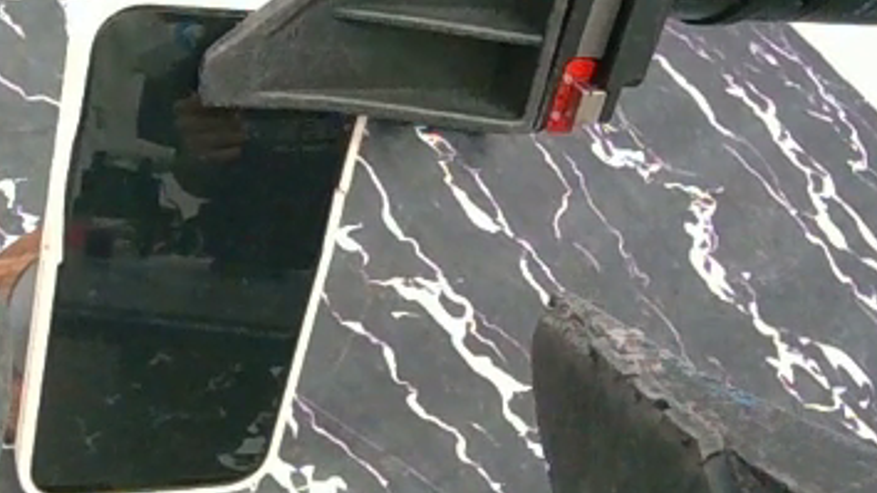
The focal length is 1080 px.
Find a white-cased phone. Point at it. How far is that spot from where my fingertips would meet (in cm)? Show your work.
Where the fingertips would meet: at (268, 314), depth ≈ 14.9 cm
White-cased phone: at (184, 239), depth ≈ 27.0 cm
Ahead = object depth − fingertip depth = 27.0 − 14.9 = 12.1 cm
Right of the fingertips ≈ -2.3 cm
Down from the fingertips ≈ -0.4 cm
Straight-line distance = √(ahead² + right² + down²) = √(12.1² + (-2.3)² + (-0.4)²) = 12.3 cm
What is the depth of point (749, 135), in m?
0.582
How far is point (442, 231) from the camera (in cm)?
44.4
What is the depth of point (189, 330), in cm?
28.4
